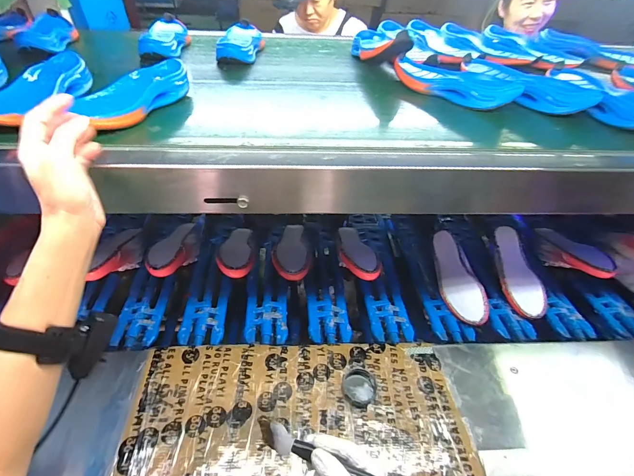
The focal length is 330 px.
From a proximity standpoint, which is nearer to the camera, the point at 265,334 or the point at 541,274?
the point at 265,334

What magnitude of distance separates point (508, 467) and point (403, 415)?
169 mm

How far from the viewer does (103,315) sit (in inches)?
14.13

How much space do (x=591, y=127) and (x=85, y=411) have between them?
1194 mm

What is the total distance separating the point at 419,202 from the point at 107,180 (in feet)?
2.93

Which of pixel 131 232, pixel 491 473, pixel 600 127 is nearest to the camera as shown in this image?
pixel 491 473

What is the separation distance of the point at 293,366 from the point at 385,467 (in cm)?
21.7

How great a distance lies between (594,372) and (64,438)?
1.33m

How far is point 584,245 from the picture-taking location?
0.91 meters

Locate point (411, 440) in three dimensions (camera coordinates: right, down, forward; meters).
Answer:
(0.155, 0.335, 0.540)

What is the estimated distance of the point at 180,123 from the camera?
0.56m

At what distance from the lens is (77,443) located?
28.12 inches

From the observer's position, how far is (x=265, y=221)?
96.0 centimetres

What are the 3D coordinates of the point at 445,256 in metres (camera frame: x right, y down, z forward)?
(0.311, 0.046, 0.812)

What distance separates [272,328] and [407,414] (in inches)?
12.23

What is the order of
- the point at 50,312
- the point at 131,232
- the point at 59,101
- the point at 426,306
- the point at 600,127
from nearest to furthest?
1. the point at 50,312
2. the point at 59,101
3. the point at 600,127
4. the point at 426,306
5. the point at 131,232

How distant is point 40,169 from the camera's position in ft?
0.97

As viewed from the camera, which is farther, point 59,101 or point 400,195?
point 400,195

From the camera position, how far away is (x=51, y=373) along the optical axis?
0.30 m

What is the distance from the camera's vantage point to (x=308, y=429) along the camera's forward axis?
1.766ft

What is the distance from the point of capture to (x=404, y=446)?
53.2 cm

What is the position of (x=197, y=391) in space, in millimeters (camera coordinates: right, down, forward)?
(-214, 275, 568)

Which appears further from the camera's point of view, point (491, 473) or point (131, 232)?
point (131, 232)
